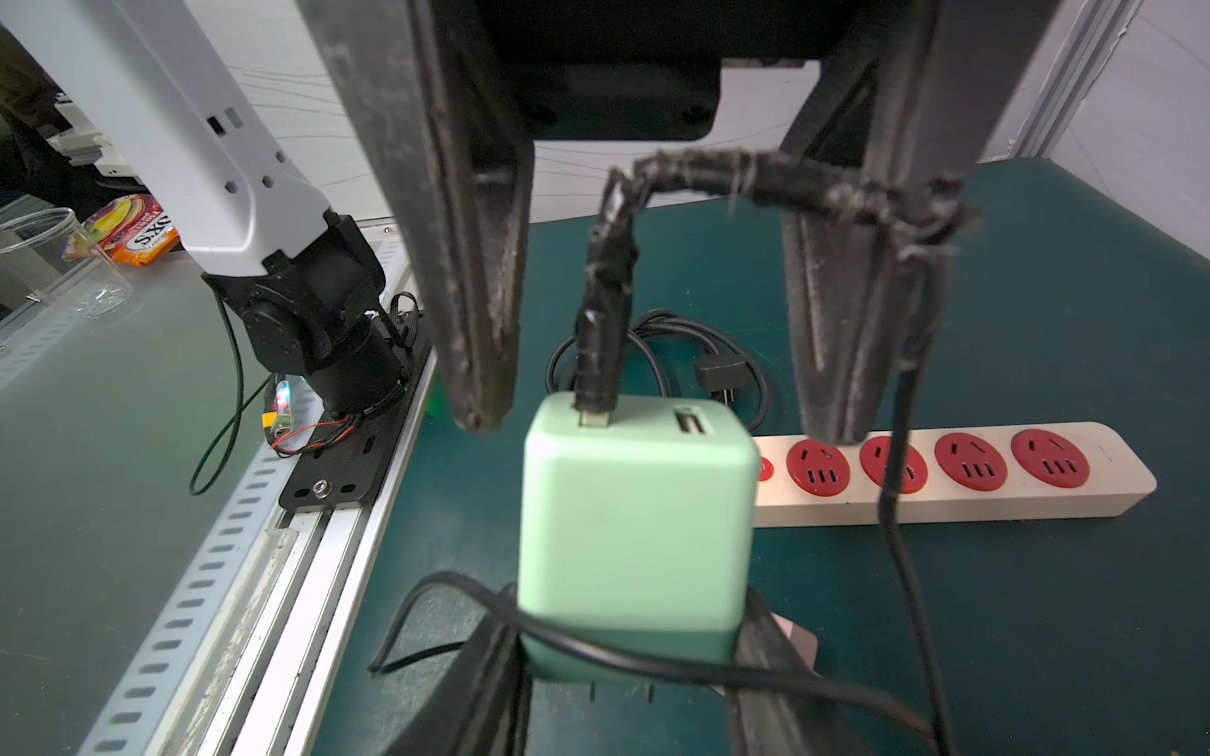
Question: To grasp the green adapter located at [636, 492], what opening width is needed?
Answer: 4.1 centimeters

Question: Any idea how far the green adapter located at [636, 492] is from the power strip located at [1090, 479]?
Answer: 33.8 centimeters

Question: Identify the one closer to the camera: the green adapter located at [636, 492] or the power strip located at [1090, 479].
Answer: The green adapter

